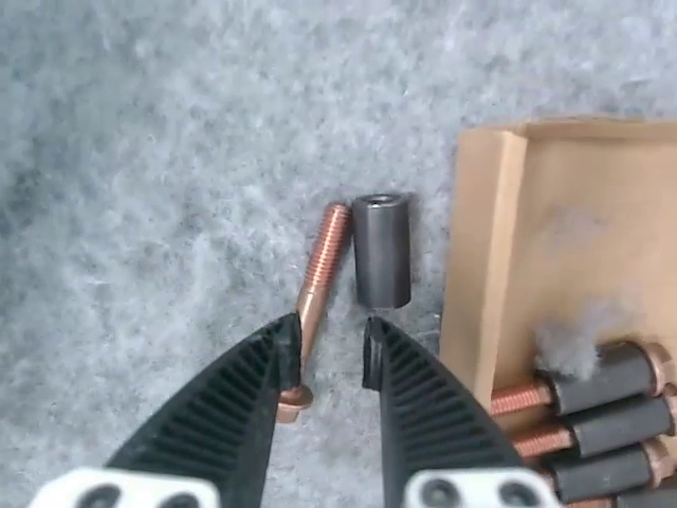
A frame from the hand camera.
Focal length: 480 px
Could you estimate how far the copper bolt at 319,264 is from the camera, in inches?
6 inches
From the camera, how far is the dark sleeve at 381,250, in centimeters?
15 centimeters
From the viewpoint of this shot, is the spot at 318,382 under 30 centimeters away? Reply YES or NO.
YES
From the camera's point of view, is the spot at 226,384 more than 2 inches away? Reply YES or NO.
YES
